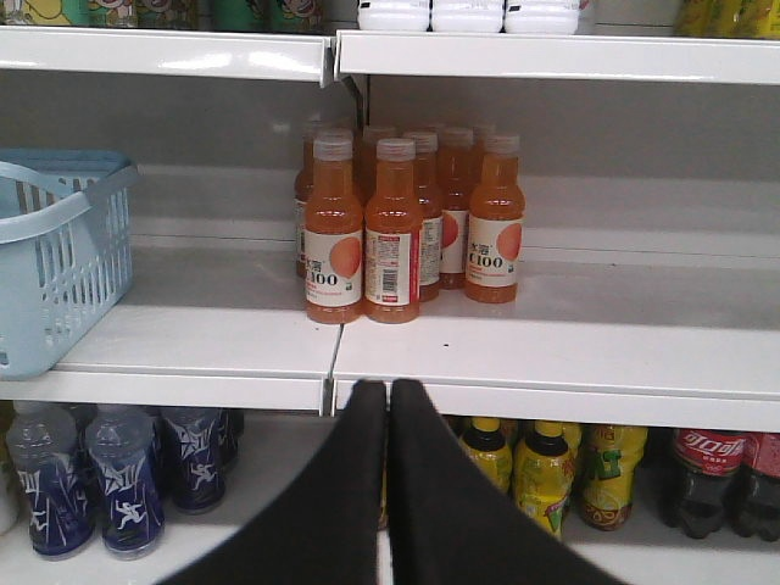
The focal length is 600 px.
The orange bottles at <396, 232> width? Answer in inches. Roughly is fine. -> approximately 2 in
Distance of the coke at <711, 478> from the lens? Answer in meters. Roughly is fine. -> approximately 0.74 m
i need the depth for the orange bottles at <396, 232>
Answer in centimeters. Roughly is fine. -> approximately 63 cm
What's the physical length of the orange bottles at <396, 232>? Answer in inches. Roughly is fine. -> approximately 8 in
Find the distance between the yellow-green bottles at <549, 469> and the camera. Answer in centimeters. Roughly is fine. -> approximately 66 cm
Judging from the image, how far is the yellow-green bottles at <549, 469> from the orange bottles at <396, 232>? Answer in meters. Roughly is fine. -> approximately 0.31 m
